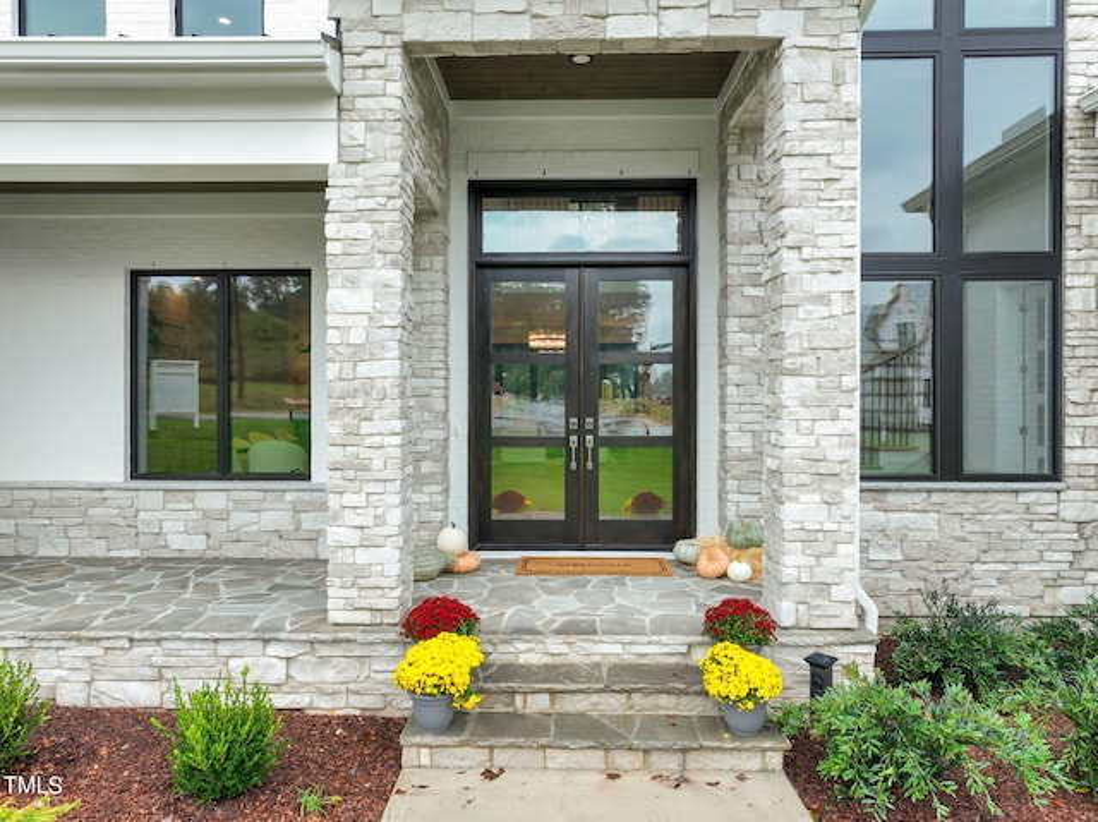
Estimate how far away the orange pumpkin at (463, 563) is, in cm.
502.7
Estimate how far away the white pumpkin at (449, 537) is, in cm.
509.4
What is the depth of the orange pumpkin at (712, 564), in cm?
486.3
